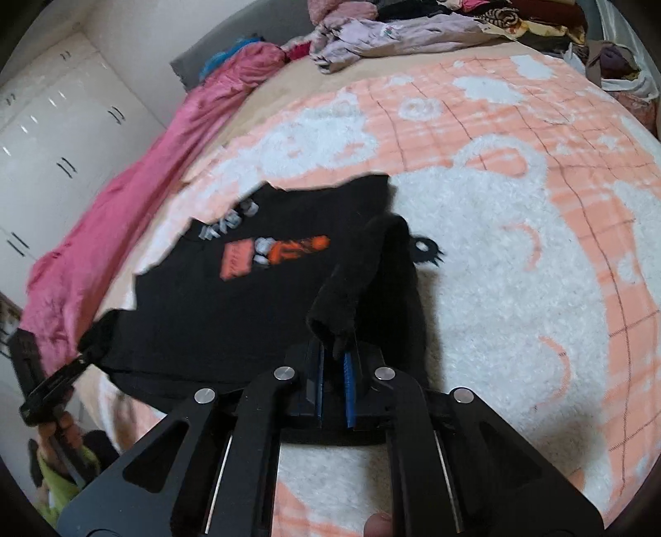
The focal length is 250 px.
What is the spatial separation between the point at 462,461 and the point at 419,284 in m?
0.131

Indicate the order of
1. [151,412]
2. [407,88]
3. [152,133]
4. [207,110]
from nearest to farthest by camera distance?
1. [151,412]
2. [407,88]
3. [207,110]
4. [152,133]

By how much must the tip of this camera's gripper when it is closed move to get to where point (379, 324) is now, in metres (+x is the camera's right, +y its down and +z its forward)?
(0.024, -0.005, -0.002)

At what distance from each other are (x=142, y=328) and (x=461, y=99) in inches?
20.39

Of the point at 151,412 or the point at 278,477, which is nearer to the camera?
the point at 278,477

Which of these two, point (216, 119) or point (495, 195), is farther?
point (216, 119)

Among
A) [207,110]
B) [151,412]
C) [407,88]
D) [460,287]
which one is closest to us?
[460,287]

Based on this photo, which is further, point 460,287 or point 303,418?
point 460,287

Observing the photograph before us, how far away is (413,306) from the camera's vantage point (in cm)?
13.9

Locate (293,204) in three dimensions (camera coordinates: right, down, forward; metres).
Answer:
(-0.037, -0.059, 0.249)

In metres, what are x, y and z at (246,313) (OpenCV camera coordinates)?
(-0.067, 0.040, 0.194)

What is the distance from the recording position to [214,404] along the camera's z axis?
61 mm

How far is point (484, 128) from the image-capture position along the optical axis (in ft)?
0.708

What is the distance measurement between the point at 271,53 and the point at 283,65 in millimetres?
112

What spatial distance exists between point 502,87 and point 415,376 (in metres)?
0.404

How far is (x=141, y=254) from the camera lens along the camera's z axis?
0.476 m

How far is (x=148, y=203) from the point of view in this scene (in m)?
0.608

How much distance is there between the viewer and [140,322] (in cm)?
26.0

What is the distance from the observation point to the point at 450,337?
13.6 cm

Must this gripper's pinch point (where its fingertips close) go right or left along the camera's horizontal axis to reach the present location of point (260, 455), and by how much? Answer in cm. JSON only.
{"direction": "left", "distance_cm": 1.7}

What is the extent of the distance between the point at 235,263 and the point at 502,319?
229 mm

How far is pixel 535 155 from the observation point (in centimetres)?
16.6

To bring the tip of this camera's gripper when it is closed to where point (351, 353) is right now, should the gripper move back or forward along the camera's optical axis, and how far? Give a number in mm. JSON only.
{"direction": "back", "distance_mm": 39}

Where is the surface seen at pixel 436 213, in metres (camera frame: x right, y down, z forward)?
(0.085, -0.040, 0.190)

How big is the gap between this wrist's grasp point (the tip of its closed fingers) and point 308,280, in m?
0.060

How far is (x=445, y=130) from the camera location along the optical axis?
0.788ft

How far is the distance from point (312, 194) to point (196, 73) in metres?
2.251
